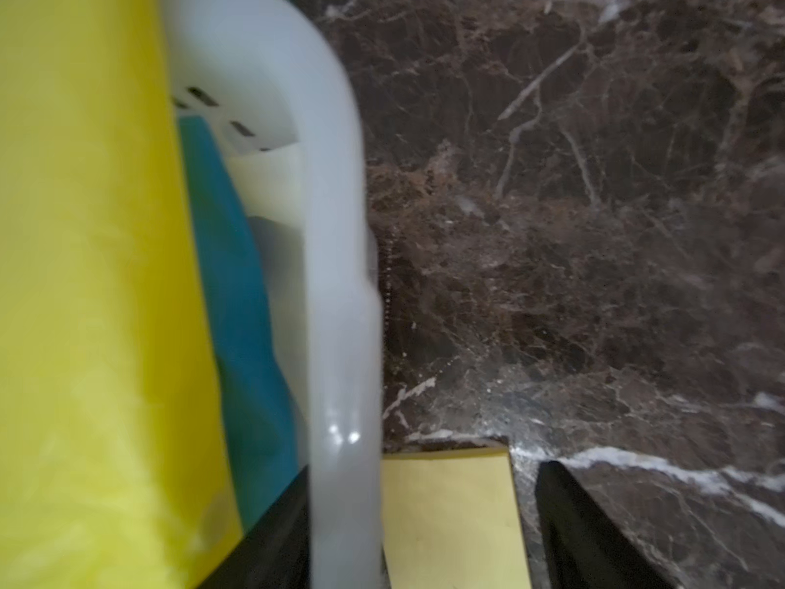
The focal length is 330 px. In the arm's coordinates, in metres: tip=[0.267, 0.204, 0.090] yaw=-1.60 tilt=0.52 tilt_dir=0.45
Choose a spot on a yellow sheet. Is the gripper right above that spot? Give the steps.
Yellow sheet: at (95, 487)
Spot straight below the gripper: (468, 397)
Gap right in the picture ~ -0.064 m
Gap up in the picture ~ 0.011 m, after correcting for the viewing angle (in raw pixels, the point is below the landing spot)
Picture right, in the arm's axes = (cos(yaw), sin(yaw)) = (cos(-1.60), sin(-1.60)) = (-0.029, -1.000)
Picture up, in the arm's axes = (-sin(yaw), cos(yaw)) = (1.000, -0.029)
Move = gap right * picture right + gap up * picture up = -0.064 * (-0.029, -1.000) + 0.011 * (1.000, -0.029) = (0.013, 0.064) m
Goal = tip + move = (0.267, 0.204) + (0.013, 0.064) = (0.280, 0.268) m
Length of the move = sqrt(0.013**2 + 0.064**2) = 0.065 m
Lined up (within 0.02 m)? 0.065 >= 0.02, so no
